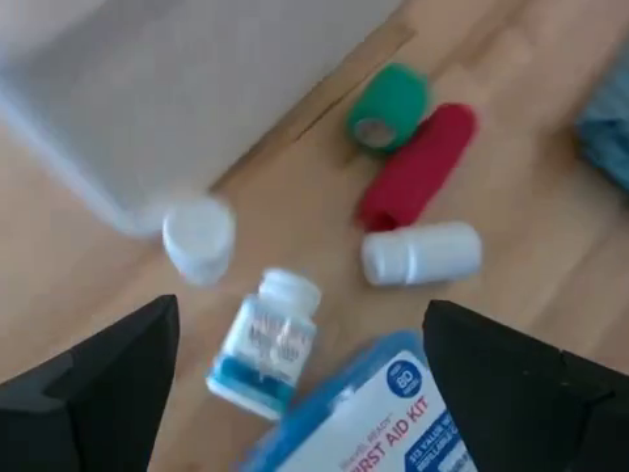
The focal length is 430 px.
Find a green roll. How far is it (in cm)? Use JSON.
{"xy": [389, 108], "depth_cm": 30.2}
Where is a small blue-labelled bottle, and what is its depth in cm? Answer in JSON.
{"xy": [266, 344], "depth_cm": 25.0}
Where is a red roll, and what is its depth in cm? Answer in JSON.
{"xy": [417, 163], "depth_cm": 30.4}
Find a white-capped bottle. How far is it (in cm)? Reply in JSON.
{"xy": [197, 239], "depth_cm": 23.4}
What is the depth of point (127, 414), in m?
0.07
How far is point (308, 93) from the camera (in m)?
0.34
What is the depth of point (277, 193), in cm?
31.9
